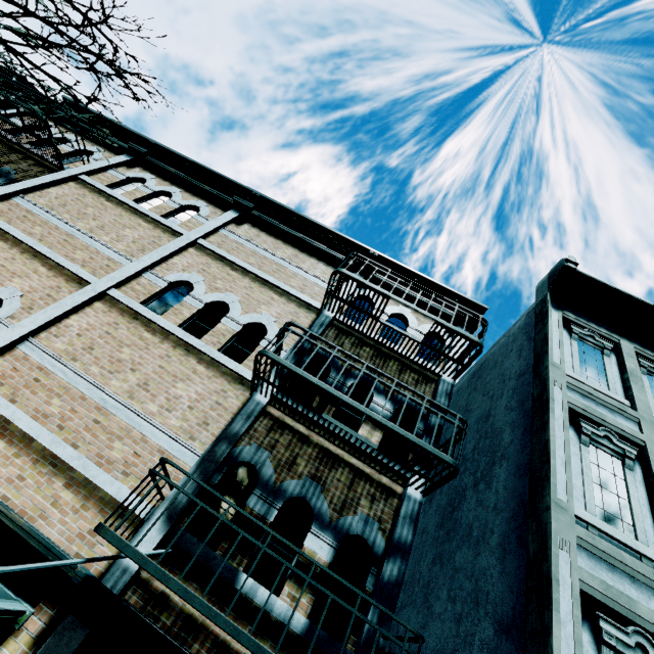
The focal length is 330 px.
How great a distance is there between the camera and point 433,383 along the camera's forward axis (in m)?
7.06

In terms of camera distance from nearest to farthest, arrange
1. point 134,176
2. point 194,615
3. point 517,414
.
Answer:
point 194,615, point 517,414, point 134,176

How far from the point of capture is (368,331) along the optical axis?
7336mm

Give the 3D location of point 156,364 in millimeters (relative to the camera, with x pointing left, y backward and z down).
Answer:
(3043, -5848, 667)

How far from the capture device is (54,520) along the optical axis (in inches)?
162

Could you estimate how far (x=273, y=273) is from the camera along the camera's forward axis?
27.0 feet

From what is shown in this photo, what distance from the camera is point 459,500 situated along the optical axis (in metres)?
7.42

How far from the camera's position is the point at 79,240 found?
24.3ft

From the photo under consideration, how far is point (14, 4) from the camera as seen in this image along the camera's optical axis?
475 centimetres

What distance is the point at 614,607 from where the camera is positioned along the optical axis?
13.0ft

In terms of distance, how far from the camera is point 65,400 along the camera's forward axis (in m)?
5.09

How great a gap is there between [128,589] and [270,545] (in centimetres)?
172

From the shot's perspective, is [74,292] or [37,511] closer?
[37,511]

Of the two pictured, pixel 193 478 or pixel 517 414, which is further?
pixel 517 414

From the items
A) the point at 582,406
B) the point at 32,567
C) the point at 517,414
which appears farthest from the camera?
the point at 517,414

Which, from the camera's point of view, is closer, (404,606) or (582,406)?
(582,406)

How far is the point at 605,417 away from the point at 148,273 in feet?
31.5

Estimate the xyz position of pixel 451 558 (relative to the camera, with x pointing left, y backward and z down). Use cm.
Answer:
(-246, -649, 459)

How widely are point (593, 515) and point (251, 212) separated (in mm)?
9857

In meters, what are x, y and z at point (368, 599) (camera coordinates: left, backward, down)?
(-0.40, -3.20, 2.66)

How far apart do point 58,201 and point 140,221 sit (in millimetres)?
1949

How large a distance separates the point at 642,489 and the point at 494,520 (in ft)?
7.85

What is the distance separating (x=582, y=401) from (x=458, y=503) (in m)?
3.40
